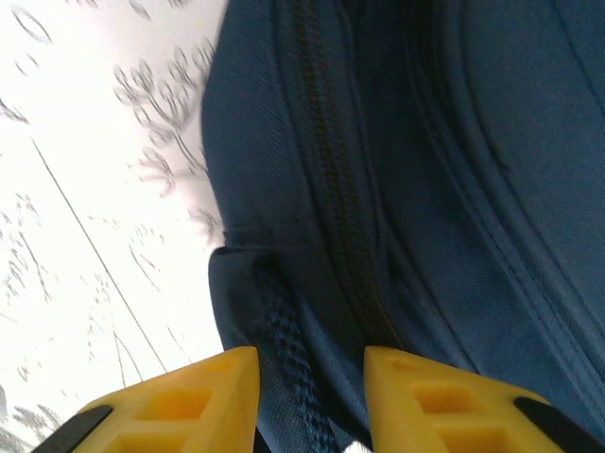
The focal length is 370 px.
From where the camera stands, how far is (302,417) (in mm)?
98

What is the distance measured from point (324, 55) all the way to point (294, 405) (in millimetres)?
91

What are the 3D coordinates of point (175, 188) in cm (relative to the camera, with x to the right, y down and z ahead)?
(-4.5, -1.3, 12.6)

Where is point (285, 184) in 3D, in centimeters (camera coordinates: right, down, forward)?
(-0.5, -1.1, 9.7)

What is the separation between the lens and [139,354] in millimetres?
141

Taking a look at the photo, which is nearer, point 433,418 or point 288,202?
point 433,418

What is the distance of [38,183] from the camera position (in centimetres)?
12.0

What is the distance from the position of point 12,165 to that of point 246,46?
87 mm

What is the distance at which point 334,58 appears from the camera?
0.297ft

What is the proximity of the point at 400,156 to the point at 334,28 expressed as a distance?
2.41 inches

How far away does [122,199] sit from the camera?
0.125 metres

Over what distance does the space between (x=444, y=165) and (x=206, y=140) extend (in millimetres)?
88

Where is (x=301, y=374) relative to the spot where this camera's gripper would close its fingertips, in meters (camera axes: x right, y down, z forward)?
(-0.003, 0.006, 0.006)

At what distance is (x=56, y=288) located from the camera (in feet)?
0.425

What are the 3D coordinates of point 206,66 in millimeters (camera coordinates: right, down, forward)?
(-32, -52, 118)

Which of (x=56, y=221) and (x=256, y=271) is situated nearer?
(x=256, y=271)

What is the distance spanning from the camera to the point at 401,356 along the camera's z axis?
0.082 metres

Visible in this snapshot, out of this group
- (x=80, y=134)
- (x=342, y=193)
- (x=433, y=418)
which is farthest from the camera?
(x=80, y=134)

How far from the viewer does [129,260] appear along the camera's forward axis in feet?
0.429

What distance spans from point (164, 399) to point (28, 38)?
0.113 metres

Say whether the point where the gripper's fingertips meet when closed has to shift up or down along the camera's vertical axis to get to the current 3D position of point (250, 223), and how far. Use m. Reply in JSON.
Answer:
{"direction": "up", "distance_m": 0.035}

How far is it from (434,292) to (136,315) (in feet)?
0.384

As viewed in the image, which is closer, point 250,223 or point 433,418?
point 433,418

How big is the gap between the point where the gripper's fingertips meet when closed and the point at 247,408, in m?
0.021

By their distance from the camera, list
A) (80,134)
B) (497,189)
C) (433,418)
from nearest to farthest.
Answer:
(433,418), (80,134), (497,189)

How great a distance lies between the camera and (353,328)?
101mm

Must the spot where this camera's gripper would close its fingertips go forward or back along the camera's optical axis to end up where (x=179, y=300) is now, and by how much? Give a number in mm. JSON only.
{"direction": "forward", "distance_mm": 43}
